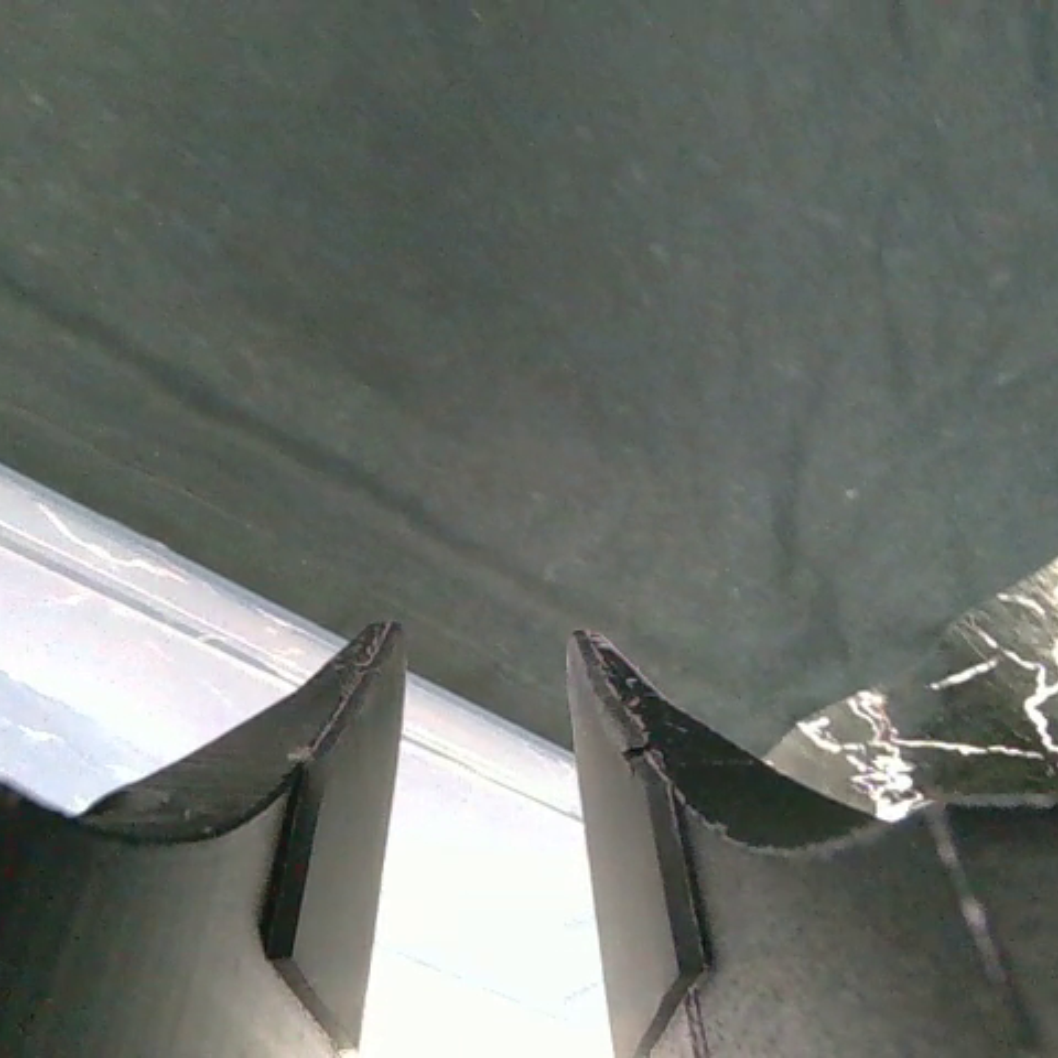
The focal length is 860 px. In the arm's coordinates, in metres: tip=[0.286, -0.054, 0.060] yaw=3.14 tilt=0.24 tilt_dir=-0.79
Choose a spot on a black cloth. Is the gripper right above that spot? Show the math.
Black cloth: pixel (726, 336)
Where the gripper would land: (528, 481)
Offset right in the image ≈ 0.036 m
Offset up in the image ≈ 0.038 m
Image right, in the arm's axes = (cos(yaw), sin(yaw)) = (cos(3.14), sin(3.14)) = (-1.000, 0.002)
Image up, in the arm's axes = (-sin(yaw), cos(yaw)) = (-0.002, -1.000)
Move = offset right · image right + offset up · image up = 0.036 · (-1.000, 0.002) + 0.038 · (-0.002, -1.000) = (-0.036, -0.038) m
New position = tip + move = (0.286, -0.054) + (-0.036, -0.038) = (0.250, -0.092) m
Distance to move = √((-0.036)² + (-0.038)²) = 0.052 m
Lined up (within 0.02 m)? 0.052 ≥ 0.02, so no
